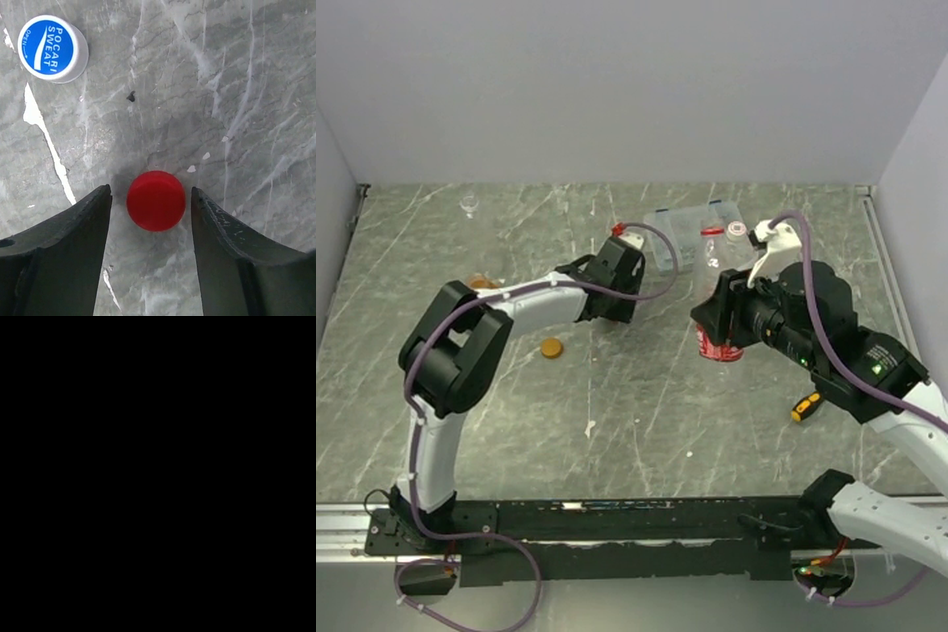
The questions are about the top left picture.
Prompt: Looking at the picture, what's the actual width of the red cap at column 155, row 201?
Response: ~32 mm

Prompt: What depth would a depth sensor at the camera report for the red cap at column 155, row 201?
Response: ~149 mm

Prompt: Calculate the distance from the table at column 312, row 99 to the red cap at column 155, row 201.
Response: ~98 mm

